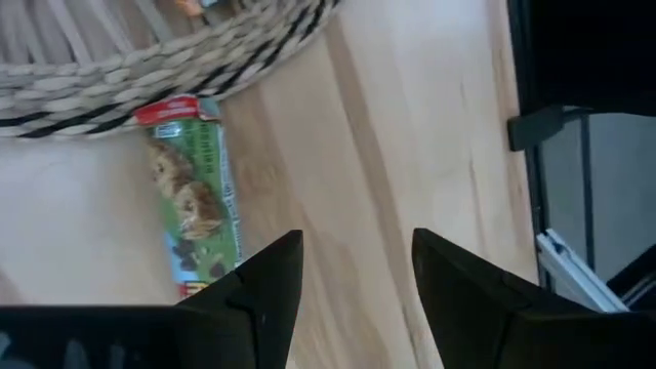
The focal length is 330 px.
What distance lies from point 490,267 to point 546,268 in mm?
287

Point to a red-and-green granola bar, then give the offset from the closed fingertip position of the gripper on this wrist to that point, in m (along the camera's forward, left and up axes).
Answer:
(190, 195), offset (0.037, 0.072, 0.016)

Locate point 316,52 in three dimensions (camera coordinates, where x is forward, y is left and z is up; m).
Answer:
(0.179, 0.008, 0.073)

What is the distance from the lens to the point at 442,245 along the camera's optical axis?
90 millimetres

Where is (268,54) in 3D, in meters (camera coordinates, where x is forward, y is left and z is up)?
(0.167, 0.032, 0.067)

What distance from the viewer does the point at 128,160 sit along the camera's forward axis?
151mm

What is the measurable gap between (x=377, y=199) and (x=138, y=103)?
14.1 cm

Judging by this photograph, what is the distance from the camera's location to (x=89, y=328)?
35 mm

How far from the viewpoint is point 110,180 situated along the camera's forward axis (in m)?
0.150

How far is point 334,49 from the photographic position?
0.183m

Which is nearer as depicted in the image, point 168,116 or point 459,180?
point 168,116

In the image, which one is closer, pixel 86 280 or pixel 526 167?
pixel 86 280

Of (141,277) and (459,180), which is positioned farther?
(459,180)

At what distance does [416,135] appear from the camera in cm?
21.9

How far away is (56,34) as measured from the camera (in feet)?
0.426

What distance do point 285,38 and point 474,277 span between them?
14.7 centimetres

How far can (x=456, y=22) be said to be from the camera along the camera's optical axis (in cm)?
21.6

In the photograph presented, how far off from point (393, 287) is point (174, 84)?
0.183 metres
